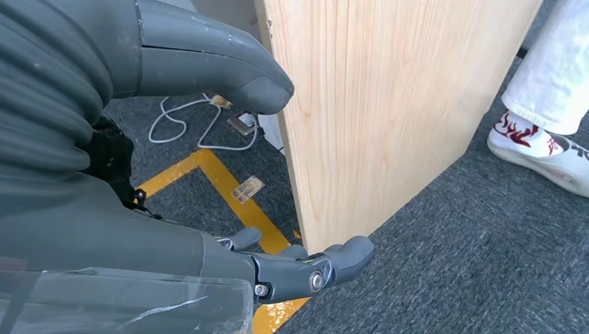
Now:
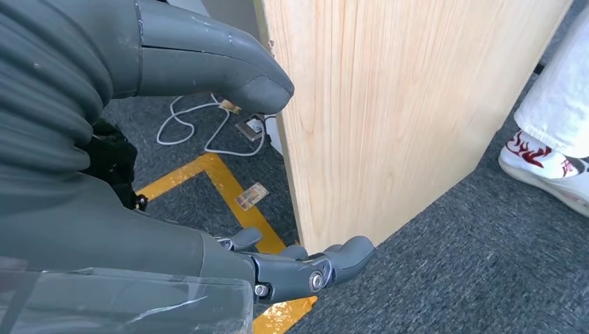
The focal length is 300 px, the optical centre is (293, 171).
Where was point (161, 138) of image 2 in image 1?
[153, 137]
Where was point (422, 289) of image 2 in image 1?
[419, 270]
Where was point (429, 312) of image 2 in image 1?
[427, 291]
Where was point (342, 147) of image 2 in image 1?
[338, 130]
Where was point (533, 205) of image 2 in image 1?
[522, 184]
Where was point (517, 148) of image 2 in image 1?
[505, 129]
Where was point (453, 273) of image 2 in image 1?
[448, 253]
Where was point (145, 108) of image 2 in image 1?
[135, 108]
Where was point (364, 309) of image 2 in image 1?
[364, 293]
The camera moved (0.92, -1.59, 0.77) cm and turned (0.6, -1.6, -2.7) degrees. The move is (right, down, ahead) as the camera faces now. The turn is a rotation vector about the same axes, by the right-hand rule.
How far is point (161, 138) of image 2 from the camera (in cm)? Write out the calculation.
Same point in image 1: (153, 137)
Lens distortion: small
With the camera's turn undone = (153, 137) rotated by (-0.6, 1.6, 2.7) degrees = (165, 134)
Disparity in x = 165 − 161 = 4 px, too small to triangulate
Depth by eye ≈ 102.5 cm
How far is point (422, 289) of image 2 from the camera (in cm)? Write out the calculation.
Same point in image 1: (419, 270)
Lens distortion: small
With the camera's turn undone = (419, 270) rotated by (-0.6, 1.6, 2.7) degrees = (424, 281)
Disparity in y = 281 − 289 = -8 px, too small to triangulate
Depth by eye ≈ 66.4 cm
